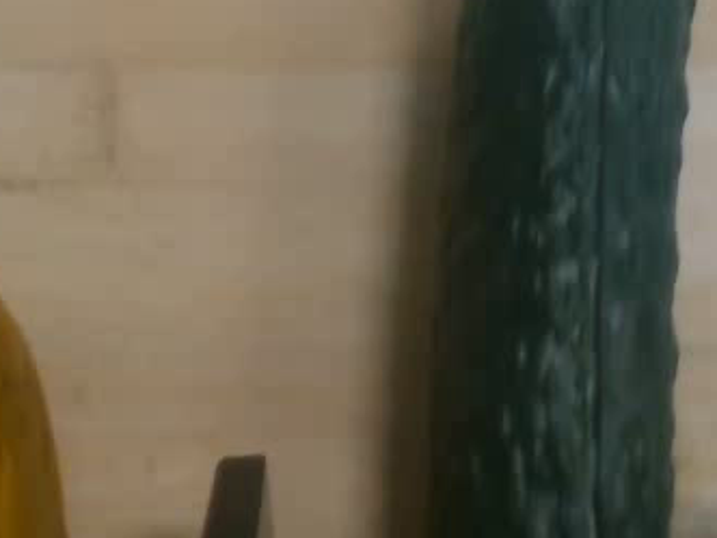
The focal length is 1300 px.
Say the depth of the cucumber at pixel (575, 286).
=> about 8 in
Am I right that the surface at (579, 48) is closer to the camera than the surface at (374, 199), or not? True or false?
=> true
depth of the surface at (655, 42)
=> about 9 in
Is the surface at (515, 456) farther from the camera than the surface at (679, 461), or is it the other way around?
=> the surface at (679, 461)
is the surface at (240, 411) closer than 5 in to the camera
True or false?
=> false
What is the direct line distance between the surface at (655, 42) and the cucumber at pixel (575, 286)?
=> about 2 in
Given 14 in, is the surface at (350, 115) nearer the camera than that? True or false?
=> true
